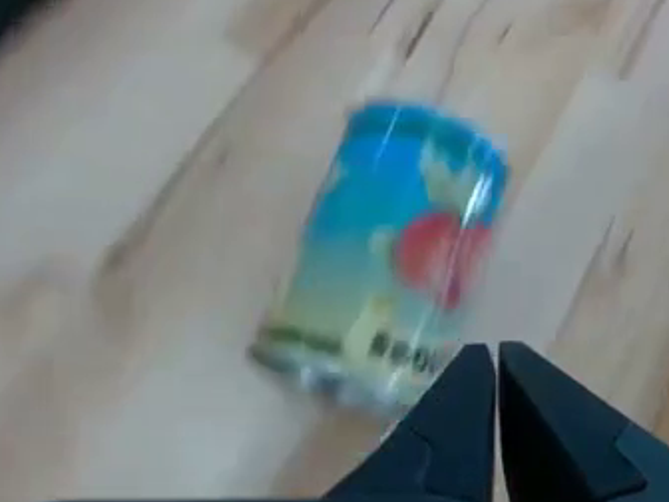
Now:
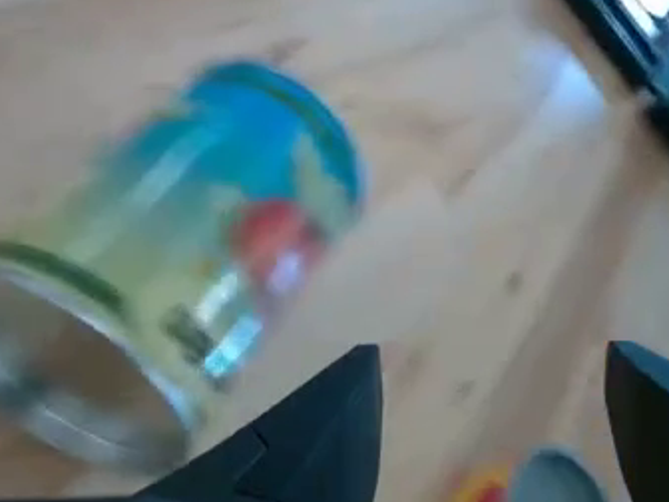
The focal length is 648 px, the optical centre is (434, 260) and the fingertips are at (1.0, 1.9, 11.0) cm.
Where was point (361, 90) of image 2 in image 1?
[512, 11]
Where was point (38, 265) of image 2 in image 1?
[288, 341]
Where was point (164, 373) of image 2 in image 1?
[381, 381]
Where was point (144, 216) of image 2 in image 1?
[332, 281]
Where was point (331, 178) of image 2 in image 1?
[460, 172]
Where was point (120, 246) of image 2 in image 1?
[327, 307]
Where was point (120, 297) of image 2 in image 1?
[338, 345]
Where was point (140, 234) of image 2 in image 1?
[334, 295]
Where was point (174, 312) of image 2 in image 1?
[374, 339]
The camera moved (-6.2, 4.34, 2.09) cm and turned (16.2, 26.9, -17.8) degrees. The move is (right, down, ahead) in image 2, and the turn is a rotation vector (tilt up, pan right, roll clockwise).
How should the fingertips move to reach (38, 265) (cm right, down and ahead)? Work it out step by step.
In image 1: (288, 341)
Lens distortion: small
Corrected for the turn = (288, 341) rotated by (-16.2, -26.9, 17.8) degrees = (-193, 464)
Shift in x = -193 - 38 = -231 px
Pixels from centre = -193 - 434 = -627 px
Depth = (focal length × move right - pixels from centre × move ahead) / shift = (648 × (-6.2) - (-627) × 2.09) / (-231) = (-4017.6 - (-1310.43)) / (-231) = -2707.17 / (-231) = 11.7 cm
Right of the camera = (x - centre x) × depth / focal length = (38 - 434) × 11.7 / 648 = -7.1 cm
Down from the camera = (y - centre y) × depth / focal length = (265 - 260) × 11.7 / 648 = 0.1 cm
From the fingertips = (right, down, depth) - fingertips = (-7.1, 0.1, 11.7) - (1.0, 1.9, 11.0) = (-8.1, -1.8, 0.7) cm
Is that point where the fingertips would close? no
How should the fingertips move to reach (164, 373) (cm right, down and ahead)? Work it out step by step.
In image 1: (381, 381)
Lens distortion: small
Corrected for the turn = (381, 381) rotated by (-16.2, -26.9, 17.8) degrees = (-72, 546)
Shift in x = -72 - 164 = -236 px
Pixels from centre = -72 - 434 = -506 px
Depth = (focal length × move right - pixels from centre × move ahead) / shift = (648 × (-6.2) - (-506) × 2.09) / (-236) = (-4017.6 - (-1057.54)) / (-236) = -2960.06 / (-236) = 12.5 cm
Right of the camera = (x - centre x) × depth / focal length = (164 - 434) × 12.5 / 648 = -5.2 cm
Down from the camera = (y - centre y) × depth / focal length = (373 - 260) × 12.5 / 648 = 2.2 cm
From the fingertips = (right, down, depth) - fingertips = (-5.2, 2.2, 12.5) - (1.0, 1.9, 11.0) = (-6.2, 0.3, 1.5) cm
Is that point where the fingertips would close? no
